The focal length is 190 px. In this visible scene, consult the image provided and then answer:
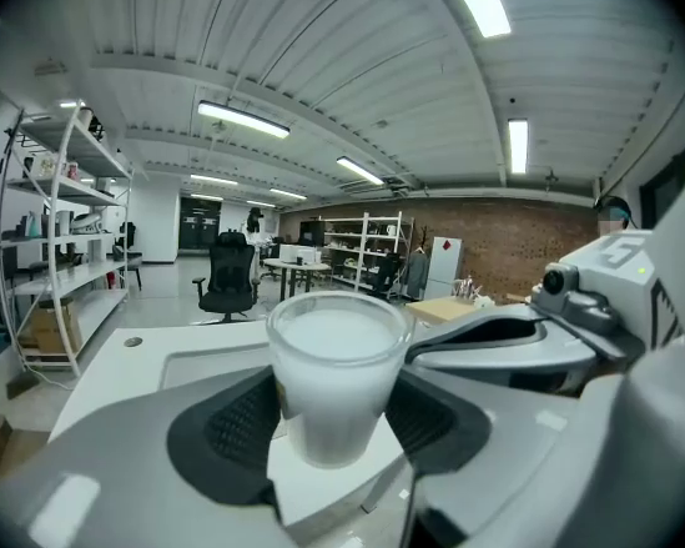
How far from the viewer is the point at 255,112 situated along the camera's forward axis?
156.7 cm

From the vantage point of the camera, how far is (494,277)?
2.43 meters

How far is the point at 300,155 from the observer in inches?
106.81

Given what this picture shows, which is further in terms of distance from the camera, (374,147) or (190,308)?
(374,147)

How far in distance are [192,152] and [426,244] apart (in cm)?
451.4

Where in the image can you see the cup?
(333, 378)

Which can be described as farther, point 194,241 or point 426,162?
point 194,241

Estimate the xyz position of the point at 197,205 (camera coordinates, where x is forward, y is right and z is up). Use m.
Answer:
(3.970, -3.726, 1.798)

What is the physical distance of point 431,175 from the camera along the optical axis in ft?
9.13

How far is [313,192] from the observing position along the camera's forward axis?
177.29 inches

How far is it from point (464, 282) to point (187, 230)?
5.66 meters

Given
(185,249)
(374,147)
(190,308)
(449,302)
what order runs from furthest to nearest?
(185,249)
(374,147)
(190,308)
(449,302)

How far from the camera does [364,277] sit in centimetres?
375.2

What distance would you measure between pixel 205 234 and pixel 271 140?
336.1cm

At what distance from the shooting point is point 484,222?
2.52 m

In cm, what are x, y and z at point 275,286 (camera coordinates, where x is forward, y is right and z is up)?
(311.9, -116.0, -21.5)

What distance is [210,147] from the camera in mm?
2072

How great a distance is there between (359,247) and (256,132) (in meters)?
2.74
